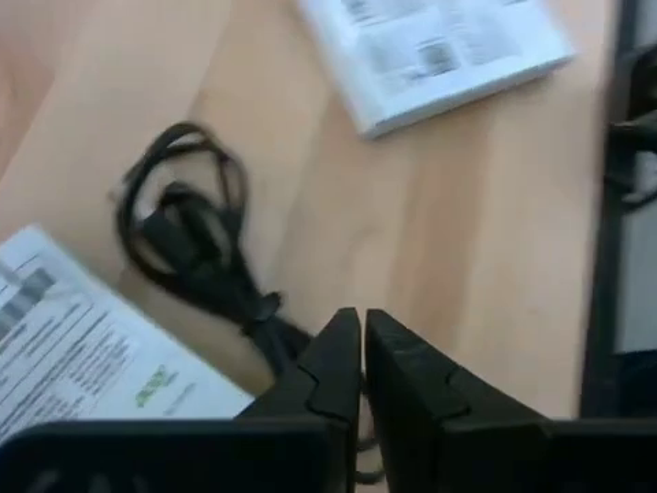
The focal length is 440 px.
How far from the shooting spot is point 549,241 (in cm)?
20.3

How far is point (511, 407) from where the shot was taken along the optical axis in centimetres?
6.1

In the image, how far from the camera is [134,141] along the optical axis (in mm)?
147

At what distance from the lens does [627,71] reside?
22.3cm

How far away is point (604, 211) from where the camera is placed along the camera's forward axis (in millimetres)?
219

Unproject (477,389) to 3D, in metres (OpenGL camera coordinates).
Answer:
(0.022, -0.021, -0.066)

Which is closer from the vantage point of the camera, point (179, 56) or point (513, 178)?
point (179, 56)

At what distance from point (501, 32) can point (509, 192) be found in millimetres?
73

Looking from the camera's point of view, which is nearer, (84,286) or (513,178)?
(84,286)

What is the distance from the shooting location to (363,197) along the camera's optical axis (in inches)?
6.84

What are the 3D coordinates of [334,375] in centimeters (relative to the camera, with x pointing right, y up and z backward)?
(0.1, -2.1, -7.0)

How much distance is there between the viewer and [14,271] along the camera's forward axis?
11.9 cm

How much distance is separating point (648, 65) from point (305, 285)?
0.198 metres

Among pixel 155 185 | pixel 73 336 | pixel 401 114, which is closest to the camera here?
pixel 73 336

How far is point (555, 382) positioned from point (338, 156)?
132mm

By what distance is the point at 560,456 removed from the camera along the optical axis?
35 millimetres

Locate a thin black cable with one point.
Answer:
[189,234]

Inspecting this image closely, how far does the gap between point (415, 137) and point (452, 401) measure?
14.5cm
